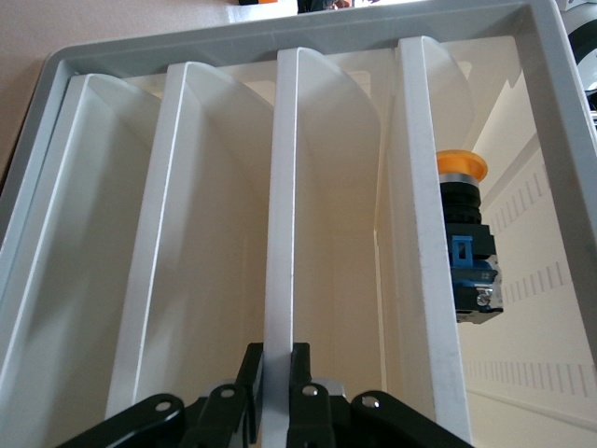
Is pixel column 134, row 81 further away from the camera than pixel column 564, row 366? Write 1 for yes and 0 for no.
=> 1
Is pixel column 7, row 153 further away from the camera than pixel column 279, row 291? Write 1 for yes and 0 for no.
=> 1
Is pixel column 84, row 307 further away from the camera than the drawer at column 282, row 187? Write 1 for yes and 0 for no.
=> 1
Tell me the distance from the camera to the orange-capped button at column 464, row 243.
=> The camera is 158 millimetres from the orange-capped button at column 464, row 243.
How far away does pixel column 161, row 359 sit from the point where this was shot?
=> The depth is 172 millimetres.
